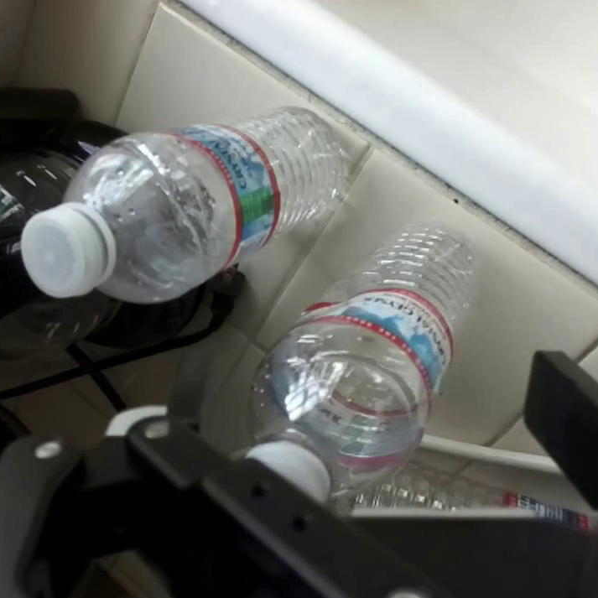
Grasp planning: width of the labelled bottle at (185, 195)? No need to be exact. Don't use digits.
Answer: Two inches
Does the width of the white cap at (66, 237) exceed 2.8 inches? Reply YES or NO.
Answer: NO
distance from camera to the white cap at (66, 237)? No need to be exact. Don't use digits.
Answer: Eight inches
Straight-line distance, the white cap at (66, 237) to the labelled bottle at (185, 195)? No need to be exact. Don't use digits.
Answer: Two inches
